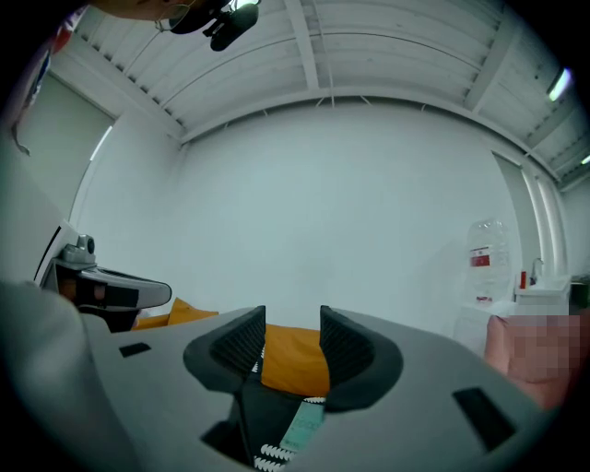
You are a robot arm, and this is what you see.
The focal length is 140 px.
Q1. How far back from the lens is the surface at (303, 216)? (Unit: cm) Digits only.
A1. 87.5

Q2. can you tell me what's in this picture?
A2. it's a fisheye view from a gripper with black ribbed fingers, looking at some orange material in a white-walled room, with a big clear plastic bottle off to the right.

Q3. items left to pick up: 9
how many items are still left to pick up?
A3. there are 9 items left to pick up.

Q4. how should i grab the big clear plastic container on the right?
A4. hold it gently but securely, since thin plastic can dent if you squeeze too hard.

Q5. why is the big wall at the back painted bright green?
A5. it isn't bright green, the back wall is a plain whitish colour.

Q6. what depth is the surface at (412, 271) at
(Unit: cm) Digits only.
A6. 65.4

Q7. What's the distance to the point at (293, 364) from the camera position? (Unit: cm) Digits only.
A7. 51.0

